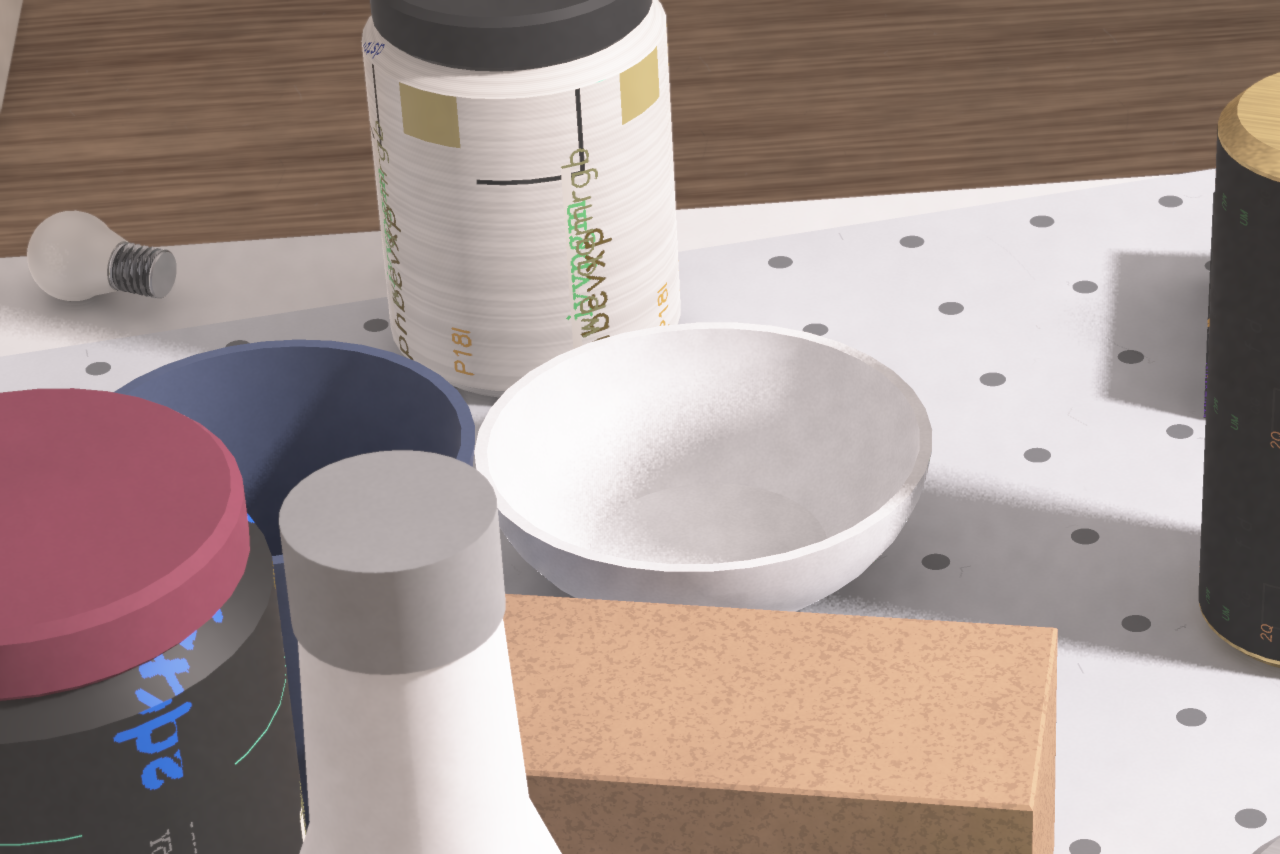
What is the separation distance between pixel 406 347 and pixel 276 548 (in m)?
0.14

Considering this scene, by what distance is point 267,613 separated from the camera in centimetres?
65.3

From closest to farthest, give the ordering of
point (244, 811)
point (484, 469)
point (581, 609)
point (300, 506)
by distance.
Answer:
point (300, 506) → point (244, 811) → point (581, 609) → point (484, 469)

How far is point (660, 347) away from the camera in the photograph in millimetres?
914

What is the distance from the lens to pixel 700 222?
1.03 metres

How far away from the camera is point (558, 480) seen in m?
0.90

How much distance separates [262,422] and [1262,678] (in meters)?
0.24

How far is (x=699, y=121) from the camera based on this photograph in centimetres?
256.2

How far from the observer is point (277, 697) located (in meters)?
0.66

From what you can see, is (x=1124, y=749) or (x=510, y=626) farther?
(x=1124, y=749)

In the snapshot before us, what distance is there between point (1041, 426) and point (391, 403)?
0.20 metres

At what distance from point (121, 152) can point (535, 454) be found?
1.72 meters

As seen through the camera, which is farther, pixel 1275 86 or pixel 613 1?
pixel 613 1

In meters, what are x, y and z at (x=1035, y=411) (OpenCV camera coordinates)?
(0.102, -0.004, 0.939)

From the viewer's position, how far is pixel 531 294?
93.2 cm

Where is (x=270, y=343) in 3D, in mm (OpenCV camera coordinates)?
(-83, -19, 818)

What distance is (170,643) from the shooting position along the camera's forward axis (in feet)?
2.07
